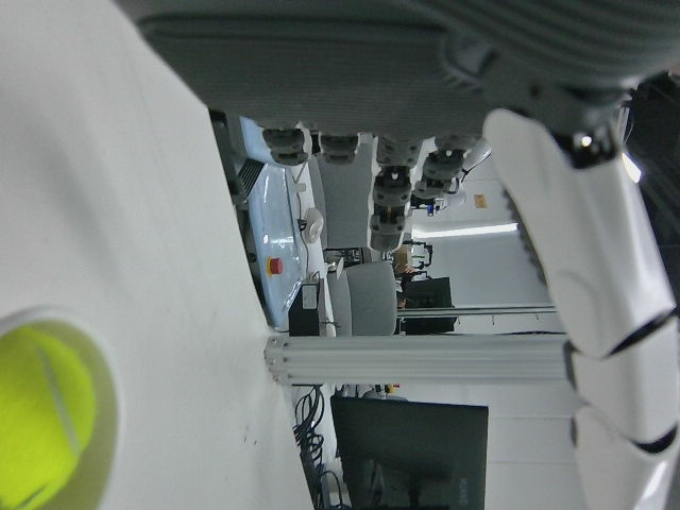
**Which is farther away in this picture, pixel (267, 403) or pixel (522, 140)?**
pixel (267, 403)

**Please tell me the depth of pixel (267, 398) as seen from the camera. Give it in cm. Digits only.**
76.9

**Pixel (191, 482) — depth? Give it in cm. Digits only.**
48.7

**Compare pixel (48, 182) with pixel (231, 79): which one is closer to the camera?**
pixel (231, 79)

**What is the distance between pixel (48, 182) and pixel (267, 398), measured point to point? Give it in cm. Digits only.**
53.8

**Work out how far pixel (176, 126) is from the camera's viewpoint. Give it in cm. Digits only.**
47.4

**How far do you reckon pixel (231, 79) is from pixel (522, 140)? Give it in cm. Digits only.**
6.1

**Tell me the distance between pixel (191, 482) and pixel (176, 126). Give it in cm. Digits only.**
35.1

